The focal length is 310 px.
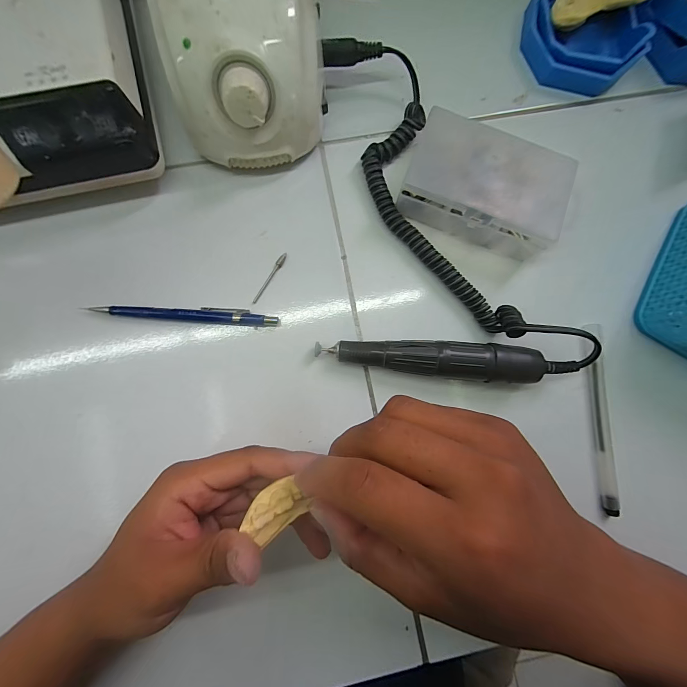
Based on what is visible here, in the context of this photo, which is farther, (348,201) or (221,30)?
(348,201)

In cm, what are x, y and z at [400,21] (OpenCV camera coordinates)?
(4.9, -27.8, 26.5)

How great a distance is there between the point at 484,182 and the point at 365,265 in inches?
4.06

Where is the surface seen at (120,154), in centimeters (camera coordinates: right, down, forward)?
(-14.4, -12.2, 19.9)

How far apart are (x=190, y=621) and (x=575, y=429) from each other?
0.327 meters

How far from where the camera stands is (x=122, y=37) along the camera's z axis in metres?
0.200

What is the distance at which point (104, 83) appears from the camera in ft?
0.580

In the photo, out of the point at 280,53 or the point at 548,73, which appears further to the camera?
the point at 548,73

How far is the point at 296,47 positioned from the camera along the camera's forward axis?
0.190 m

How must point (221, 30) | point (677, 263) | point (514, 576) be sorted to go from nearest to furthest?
point (514, 576)
point (221, 30)
point (677, 263)

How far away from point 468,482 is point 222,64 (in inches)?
10.03

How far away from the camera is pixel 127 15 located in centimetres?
21.6

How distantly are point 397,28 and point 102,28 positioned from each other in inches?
8.77

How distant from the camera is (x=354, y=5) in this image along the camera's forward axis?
257mm

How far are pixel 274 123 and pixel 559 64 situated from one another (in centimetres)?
23.5

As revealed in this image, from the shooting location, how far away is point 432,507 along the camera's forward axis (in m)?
0.107

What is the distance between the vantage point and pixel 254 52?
0.183 m

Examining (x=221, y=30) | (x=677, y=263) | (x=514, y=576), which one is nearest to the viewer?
(x=514, y=576)

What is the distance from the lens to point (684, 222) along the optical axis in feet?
0.799

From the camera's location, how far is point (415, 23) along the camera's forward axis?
266mm

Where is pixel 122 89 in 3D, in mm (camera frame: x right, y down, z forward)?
(-133, -153, 186)

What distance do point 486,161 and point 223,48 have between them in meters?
0.183
